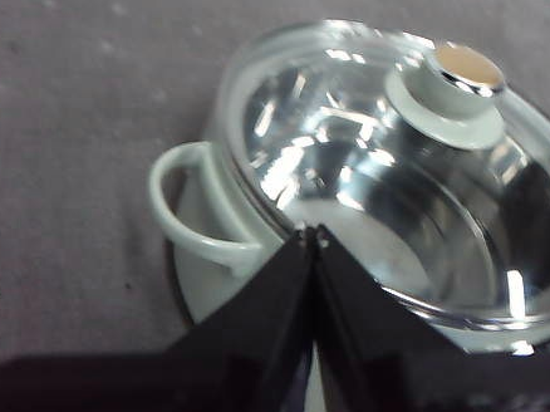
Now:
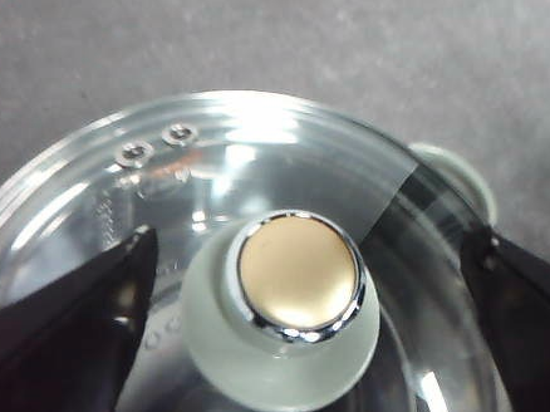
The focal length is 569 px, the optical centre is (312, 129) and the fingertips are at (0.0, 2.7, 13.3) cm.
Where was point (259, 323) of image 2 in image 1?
[449, 78]
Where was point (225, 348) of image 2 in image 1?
[419, 110]
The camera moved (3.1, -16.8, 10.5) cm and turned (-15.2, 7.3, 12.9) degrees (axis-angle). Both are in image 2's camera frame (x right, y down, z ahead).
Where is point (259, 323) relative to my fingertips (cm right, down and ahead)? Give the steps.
Same point in image 1: (449, 78)
Lens distortion: small
Without the rotation = (449, 78) rotated by (15.2, -7.3, -12.9) degrees = (348, -101)
Disparity in y = -101 − 323 = -424 px
Pixels from centre = -101 − 129 = -230 px
Depth = (focal length × move down − pixels from centre × move ahead) ÷ disparity = (569 × (-16.8) − (-230) × 10.5) ÷ (-424) = (-9559.2 − (-2415)) ÷ (-424) = -7144.2 ÷ (-424) = 16.8 cm
Right of the camera = (x − centre x) × depth ÷ focal length = (259 − 312) × 16.8 ÷ 569 = -1.6 cm
Down from the camera = (y − centre y) × depth ÷ focal length = (323 − 129) × 16.8 ÷ 569 = 5.7 cm
From the fingertips = (right, down, depth) − fingertips = (-1.6, 5.7, 16.8) − (0.0, 2.7, 13.3) = (-1.6, 3.0, 3.5) cm
Would the fingertips close on that exact spot? no
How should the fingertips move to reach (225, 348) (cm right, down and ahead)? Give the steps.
Same point in image 1: (419, 110)
Lens distortion: small
Without the rotation = (419, 110) rotated by (15.2, -7.3, -12.9) degrees = (324, -60)
Disparity in y = -60 − 348 = -408 px
Pixels from centre = -60 − 129 = -189 px
Depth = (focal length × move down − pixels from centre × move ahead) ÷ disparity = (569 × (-16.8) − (-189) × 10.5) ÷ (-408) = (-9559.2 − (-1984.5)) ÷ (-408) = -7574.7 ÷ (-408) = 18.6 cm
Right of the camera = (x − centre x) × depth ÷ focal length = (225 − 312) × 18.6 ÷ 569 = -2.8 cm
Down from the camera = (y − centre y) × depth ÷ focal length = (348 − 129) × 18.6 ÷ 569 = 7.2 cm
From the fingertips = (right, down, depth) − fingertips = (-2.8, 7.2, 18.6) − (0.0, 2.7, 13.3) = (-2.8, 4.5, 5.3) cm
Would the fingertips close on that exact spot? no
